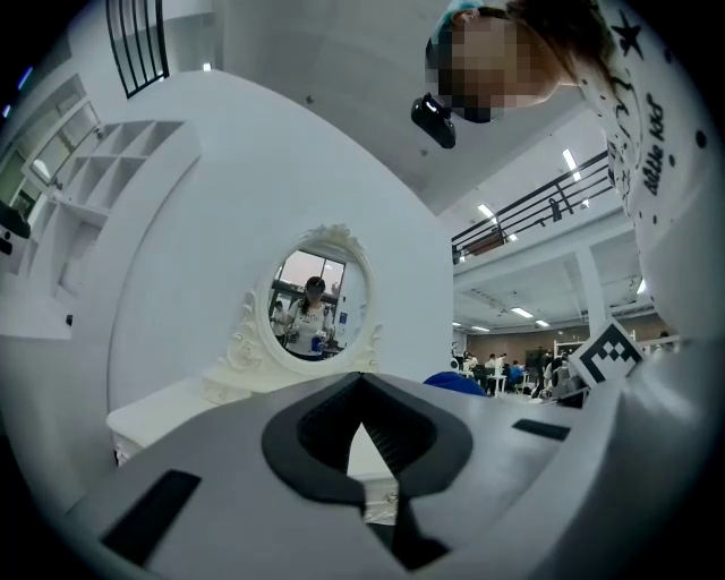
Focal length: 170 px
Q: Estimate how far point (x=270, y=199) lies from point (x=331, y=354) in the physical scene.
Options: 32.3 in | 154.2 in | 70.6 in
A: 32.3 in
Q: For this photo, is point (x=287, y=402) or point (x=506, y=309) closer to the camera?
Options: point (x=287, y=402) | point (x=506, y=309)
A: point (x=287, y=402)
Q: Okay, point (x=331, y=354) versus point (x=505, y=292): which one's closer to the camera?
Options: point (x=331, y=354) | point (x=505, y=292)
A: point (x=331, y=354)
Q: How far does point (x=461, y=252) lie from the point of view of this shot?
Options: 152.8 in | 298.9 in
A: 152.8 in
